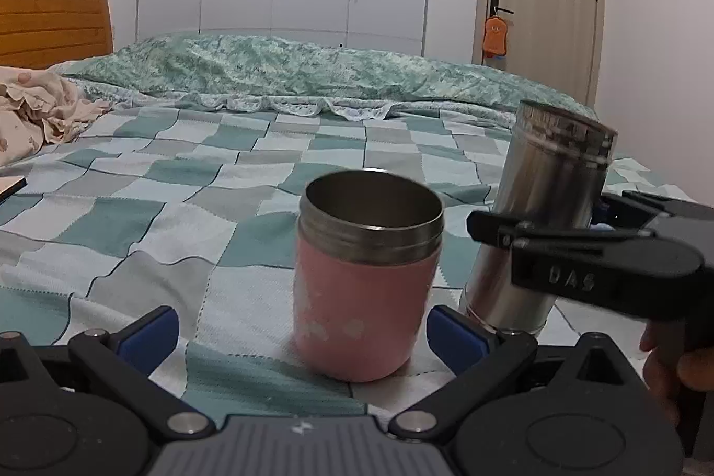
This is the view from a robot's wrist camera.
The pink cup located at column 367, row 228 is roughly 7.4 centimeters across.
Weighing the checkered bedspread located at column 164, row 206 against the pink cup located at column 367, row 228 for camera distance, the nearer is the pink cup.
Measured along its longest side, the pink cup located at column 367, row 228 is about 13.0 centimeters.
